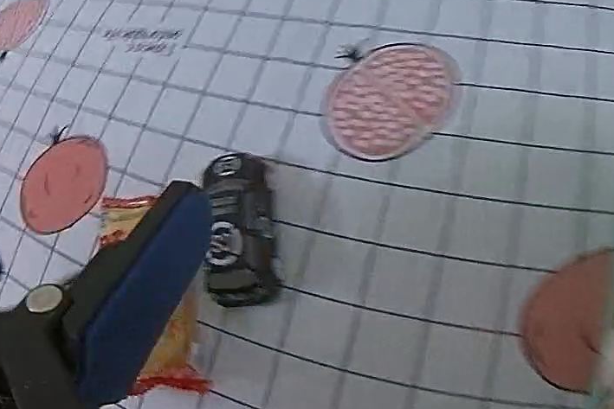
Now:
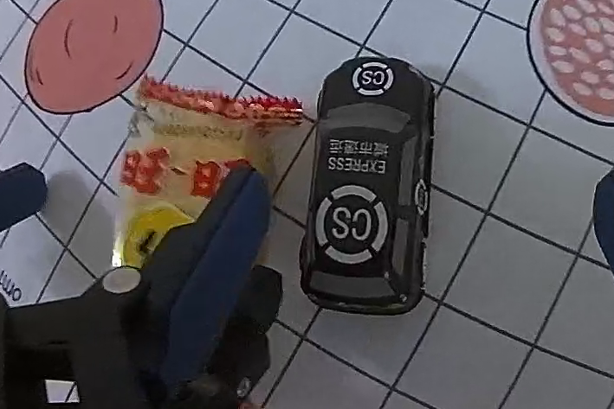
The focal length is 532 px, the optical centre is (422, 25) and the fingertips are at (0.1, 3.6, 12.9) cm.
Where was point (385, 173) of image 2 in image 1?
[236, 211]
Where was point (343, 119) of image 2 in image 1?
[213, 190]
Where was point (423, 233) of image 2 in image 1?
[272, 248]
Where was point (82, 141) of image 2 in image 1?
[69, 246]
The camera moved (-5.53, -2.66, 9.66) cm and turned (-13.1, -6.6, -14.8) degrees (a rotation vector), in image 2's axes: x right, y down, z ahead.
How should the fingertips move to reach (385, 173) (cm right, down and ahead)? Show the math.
Match in image 1: (236, 211)
Lens distortion: too large to triangulate
Depth by eye ≈ 12.8 cm
Right of the camera = (x − centre x) × depth / focal length = (385 − 422) × 12.8 / 532 = -0.9 cm
Down from the camera = (y − centre y) × depth / focal length = (173 − 25) × 12.8 / 532 = 3.6 cm
From the fingertips = (right, down, depth) − fingertips = (-0.9, 3.6, 12.8) − (0.1, 3.6, 12.9) = (-1.0, 0.0, -0.1) cm
Would the fingertips close on that exact spot? yes
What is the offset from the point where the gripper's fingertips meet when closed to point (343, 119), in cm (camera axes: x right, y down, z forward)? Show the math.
Match in image 1: (213, 190)
Lens distortion: too large to triangulate
Depth by eye ≈ 13.8 cm
Right of the camera = (x − centre x) × depth / focal length = (343 − 422) × 13.8 / 532 = -2.0 cm
Down from the camera = (y − centre y) × depth / focal length = (119 − 25) × 13.8 / 532 = 2.4 cm
From the fingertips = (right, down, depth) − fingertips = (-2.0, 2.4, 13.8) − (0.1, 3.6, 12.9) = (-2.1, -1.2, 0.9) cm
Would the fingertips close on that exact spot? maybe
